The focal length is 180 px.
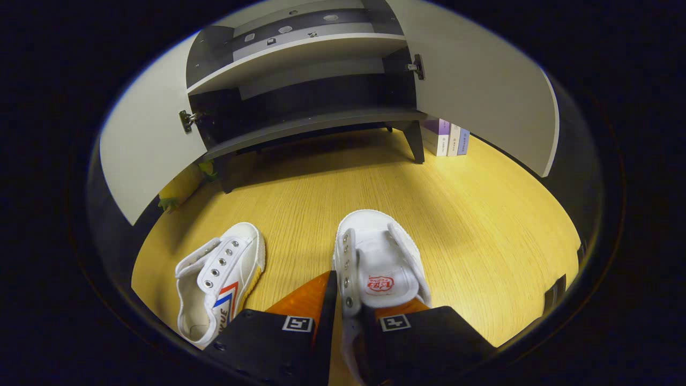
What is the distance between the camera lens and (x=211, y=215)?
317 mm

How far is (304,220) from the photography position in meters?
0.268

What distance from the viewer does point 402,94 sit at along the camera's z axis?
12.89 inches

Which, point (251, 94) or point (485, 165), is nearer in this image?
point (485, 165)

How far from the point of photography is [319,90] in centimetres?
46.9

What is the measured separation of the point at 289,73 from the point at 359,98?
10.67 inches

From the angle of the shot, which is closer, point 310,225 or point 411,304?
point 411,304

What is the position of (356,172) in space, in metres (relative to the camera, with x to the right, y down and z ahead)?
(0.027, -0.058, 0.358)

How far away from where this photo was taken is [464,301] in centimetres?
11.9

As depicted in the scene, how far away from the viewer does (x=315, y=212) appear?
0.279 meters

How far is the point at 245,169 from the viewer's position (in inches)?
19.27

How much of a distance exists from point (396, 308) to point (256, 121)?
26.40 inches

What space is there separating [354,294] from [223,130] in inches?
20.63

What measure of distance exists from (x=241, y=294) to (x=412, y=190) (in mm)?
312

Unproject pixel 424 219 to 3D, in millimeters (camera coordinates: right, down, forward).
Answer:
(118, 36, 230)

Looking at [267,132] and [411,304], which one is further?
[267,132]

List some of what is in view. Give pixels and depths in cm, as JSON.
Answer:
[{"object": "wood-grain floor", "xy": [482, 225], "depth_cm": 19.4}]

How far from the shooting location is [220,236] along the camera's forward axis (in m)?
0.261
